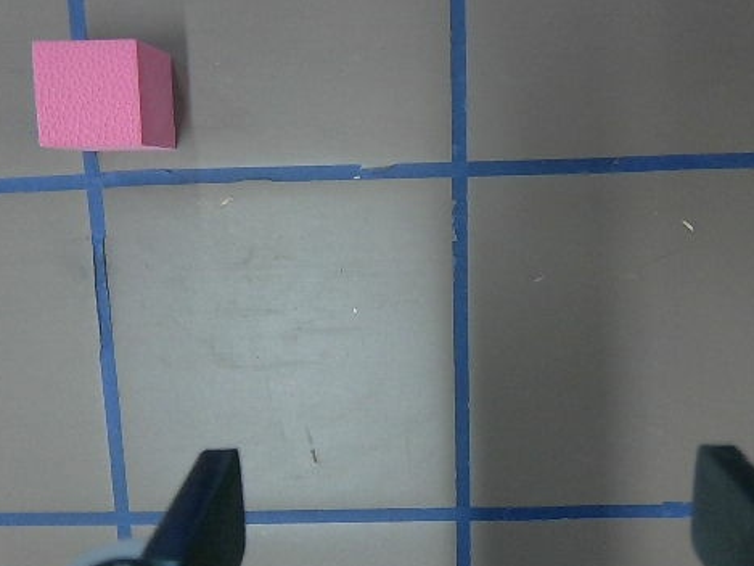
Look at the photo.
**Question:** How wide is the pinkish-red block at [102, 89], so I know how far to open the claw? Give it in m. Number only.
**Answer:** 0.076

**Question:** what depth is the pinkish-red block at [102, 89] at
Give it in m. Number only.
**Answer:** 0.426

